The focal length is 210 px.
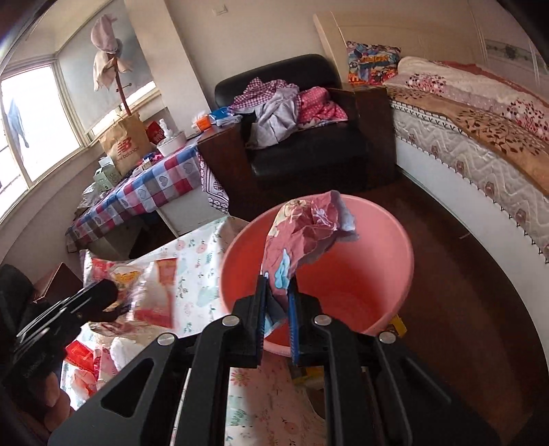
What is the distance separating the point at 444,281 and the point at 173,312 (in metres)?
0.815

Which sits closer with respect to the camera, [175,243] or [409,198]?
[175,243]

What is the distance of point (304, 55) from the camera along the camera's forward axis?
3.598ft

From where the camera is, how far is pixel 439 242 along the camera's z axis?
26.55 inches

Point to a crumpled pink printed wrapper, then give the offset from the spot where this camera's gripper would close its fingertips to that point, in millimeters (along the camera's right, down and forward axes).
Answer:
(309, 233), offset (17, -33, -18)

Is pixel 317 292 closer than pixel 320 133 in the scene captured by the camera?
Yes

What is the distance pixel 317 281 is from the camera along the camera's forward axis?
369 millimetres

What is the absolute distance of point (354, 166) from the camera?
952mm

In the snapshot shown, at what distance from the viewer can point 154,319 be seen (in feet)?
0.830

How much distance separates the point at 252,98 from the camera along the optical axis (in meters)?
1.112

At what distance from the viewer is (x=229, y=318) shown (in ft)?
0.254

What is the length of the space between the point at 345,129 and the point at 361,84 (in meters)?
0.335

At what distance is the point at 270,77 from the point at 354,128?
2.139 feet

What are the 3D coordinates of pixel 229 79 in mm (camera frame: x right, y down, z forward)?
(-309, -988, 1147)

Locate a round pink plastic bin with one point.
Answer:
(343, 274)

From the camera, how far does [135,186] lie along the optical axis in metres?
0.907

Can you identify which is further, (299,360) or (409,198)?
(409,198)

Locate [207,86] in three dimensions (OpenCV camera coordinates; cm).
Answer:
(-49.7, -101.6, 122.9)

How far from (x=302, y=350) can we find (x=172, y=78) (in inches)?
64.65
